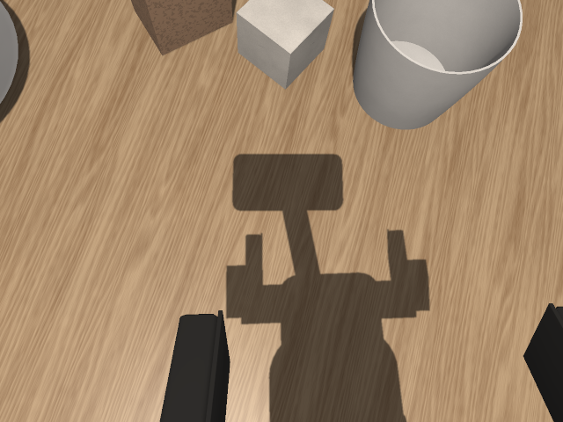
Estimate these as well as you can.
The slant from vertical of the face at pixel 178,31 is 0°.
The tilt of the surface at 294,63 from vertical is 0°.
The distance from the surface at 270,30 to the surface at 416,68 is 10.4 centimetres.
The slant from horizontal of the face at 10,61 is 30°.
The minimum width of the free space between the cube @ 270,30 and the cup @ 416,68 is 2.3 centimetres.
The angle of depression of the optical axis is 74°.
